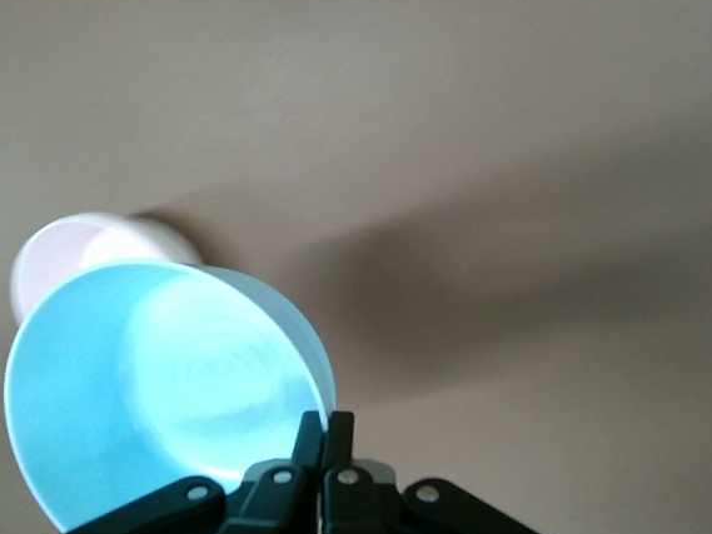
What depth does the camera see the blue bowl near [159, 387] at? It's about 196 millimeters away.
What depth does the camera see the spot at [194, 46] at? It's about 305 millimeters away.
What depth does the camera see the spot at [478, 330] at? It's about 321 millimeters away.
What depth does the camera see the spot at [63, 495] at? It's about 170 millimeters away.
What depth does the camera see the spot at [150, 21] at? It's about 306 millimeters away.
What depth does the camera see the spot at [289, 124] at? It's about 308 millimeters away.
